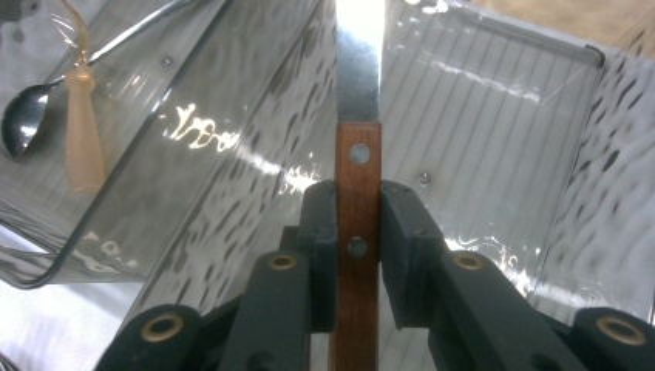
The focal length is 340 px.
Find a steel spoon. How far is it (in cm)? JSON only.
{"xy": [25, 107], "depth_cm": 21.3}
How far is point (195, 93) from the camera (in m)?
0.151
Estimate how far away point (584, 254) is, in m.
0.150
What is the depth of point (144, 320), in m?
0.057
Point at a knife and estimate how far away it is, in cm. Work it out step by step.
Location: (360, 57)
Opposite edges: (338, 185), (379, 185)
Apparent size = 379 − 338 = 41 px
Real size ≈ 1.1 cm
Depth = focal length × real size / apparent size = 340 × 1.1 / 41 = 9.1 cm
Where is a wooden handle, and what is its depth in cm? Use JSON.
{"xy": [85, 161], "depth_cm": 19.4}
